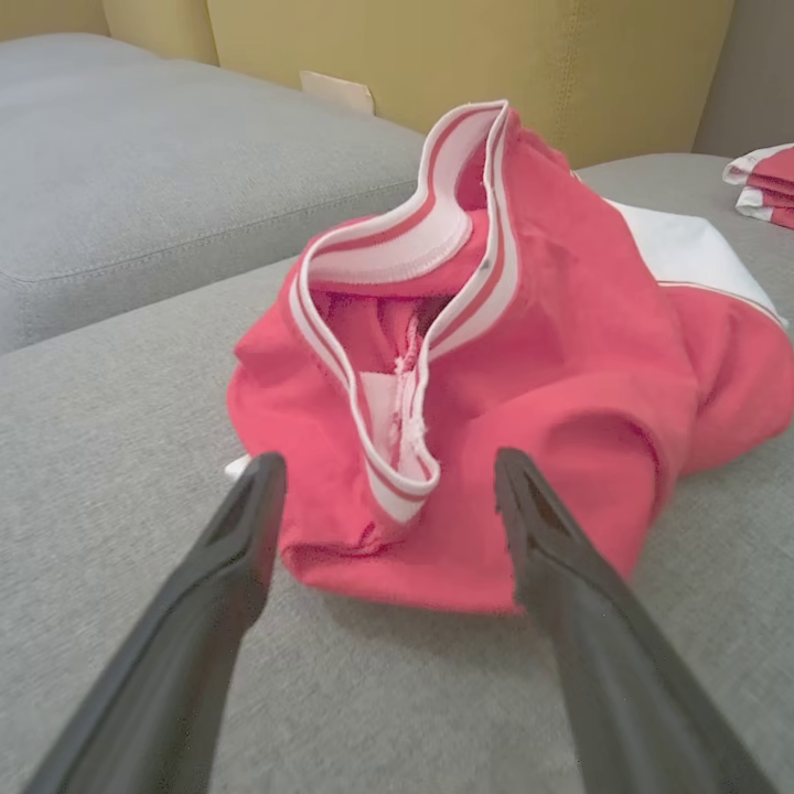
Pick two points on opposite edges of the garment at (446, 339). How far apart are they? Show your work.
True size ≈ 12.1 cm
Edges: (339, 226), (641, 547)
Size in the image = sqrt((641 - 339)^2 + (547 - 226)^2) = 441 px
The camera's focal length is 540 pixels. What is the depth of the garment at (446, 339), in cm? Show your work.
Depth = focal length * true size / size in the image = 540 * 12.1 / 441 = 14.8 cm
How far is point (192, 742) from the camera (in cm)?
6.2
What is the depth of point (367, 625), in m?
0.157
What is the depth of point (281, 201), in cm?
54.5
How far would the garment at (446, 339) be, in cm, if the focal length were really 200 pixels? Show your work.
Depth = focal length * true size / size in the image = 200 * 12.1 / 441 = 5.5 cm
